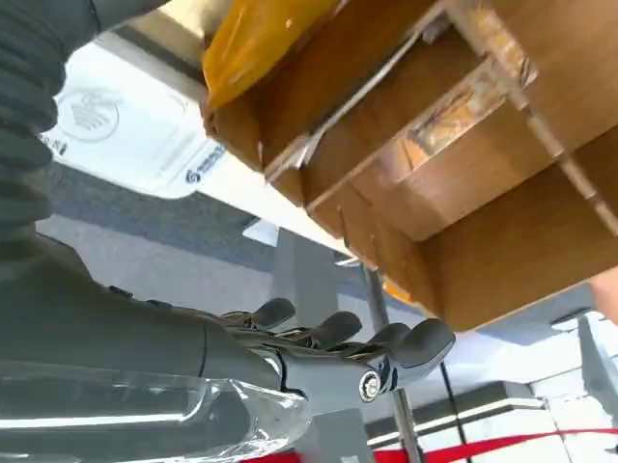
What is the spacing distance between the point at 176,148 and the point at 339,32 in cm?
11.3

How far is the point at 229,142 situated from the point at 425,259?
138mm

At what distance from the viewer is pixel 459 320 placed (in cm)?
21.6

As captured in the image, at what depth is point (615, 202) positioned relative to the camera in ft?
0.600

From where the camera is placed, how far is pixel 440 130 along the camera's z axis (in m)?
0.203

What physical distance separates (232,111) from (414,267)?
0.425ft

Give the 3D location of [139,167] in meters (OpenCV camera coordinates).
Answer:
(-0.096, -0.037, 0.243)

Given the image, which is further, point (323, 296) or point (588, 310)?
point (588, 310)

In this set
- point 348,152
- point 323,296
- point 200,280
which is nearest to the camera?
point 348,152

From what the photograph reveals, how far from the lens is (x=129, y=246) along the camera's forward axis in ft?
5.410

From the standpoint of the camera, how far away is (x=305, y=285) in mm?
1350

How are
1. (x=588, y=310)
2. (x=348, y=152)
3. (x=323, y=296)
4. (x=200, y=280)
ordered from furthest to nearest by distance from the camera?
(x=588, y=310) → (x=200, y=280) → (x=323, y=296) → (x=348, y=152)

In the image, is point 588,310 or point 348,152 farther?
point 588,310

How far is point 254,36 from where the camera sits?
169mm

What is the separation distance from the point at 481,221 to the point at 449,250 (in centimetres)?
2.4

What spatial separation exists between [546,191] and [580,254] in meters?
0.041

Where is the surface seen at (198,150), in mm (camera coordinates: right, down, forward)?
(-62, -46, 241)

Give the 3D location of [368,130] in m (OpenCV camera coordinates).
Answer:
(0.025, -0.043, 0.176)

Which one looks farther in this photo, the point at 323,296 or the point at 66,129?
the point at 323,296

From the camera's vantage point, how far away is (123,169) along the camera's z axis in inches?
9.51

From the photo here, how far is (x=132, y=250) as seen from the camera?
166.8 centimetres

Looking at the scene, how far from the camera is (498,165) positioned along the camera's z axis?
0.221 metres

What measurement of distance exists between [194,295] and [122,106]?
1924 millimetres
